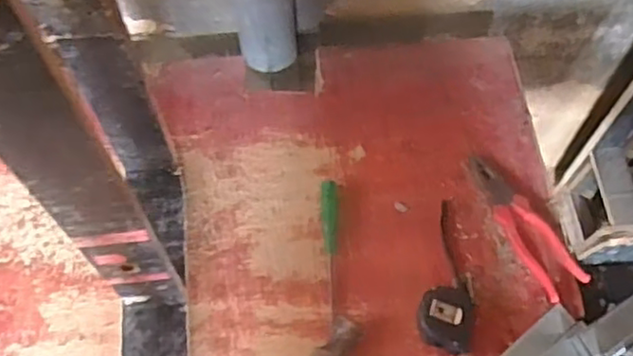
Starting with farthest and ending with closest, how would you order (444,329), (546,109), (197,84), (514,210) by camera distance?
(546,109) > (197,84) > (514,210) > (444,329)

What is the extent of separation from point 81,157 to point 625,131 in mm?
1050

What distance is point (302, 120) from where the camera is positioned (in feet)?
2.84

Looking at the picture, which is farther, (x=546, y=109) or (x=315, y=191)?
(x=546, y=109)

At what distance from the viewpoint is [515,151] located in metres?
0.83

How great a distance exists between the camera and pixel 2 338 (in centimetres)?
75.0

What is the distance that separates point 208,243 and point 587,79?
75.3 centimetres

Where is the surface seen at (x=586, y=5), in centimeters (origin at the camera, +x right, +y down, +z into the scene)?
(40.6, -26.1, 98.7)

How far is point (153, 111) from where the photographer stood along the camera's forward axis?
2.349ft

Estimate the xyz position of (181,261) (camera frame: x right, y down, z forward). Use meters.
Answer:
(-0.154, 0.095, 0.779)

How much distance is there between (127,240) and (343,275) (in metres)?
0.28

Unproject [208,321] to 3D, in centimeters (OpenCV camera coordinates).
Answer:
(-11.8, 15.8, 75.5)

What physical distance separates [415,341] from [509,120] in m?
0.30

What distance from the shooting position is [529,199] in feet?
2.64

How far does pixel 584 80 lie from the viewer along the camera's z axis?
117.1cm

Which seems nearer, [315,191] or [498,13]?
[315,191]

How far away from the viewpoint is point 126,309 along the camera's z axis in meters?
0.75

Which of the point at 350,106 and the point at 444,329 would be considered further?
the point at 350,106

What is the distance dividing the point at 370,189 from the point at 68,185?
1.389 ft

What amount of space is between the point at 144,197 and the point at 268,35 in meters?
0.25

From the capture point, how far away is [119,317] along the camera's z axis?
0.75 metres

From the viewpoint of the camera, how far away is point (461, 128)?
85.1 cm

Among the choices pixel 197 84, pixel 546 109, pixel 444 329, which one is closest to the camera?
pixel 444 329
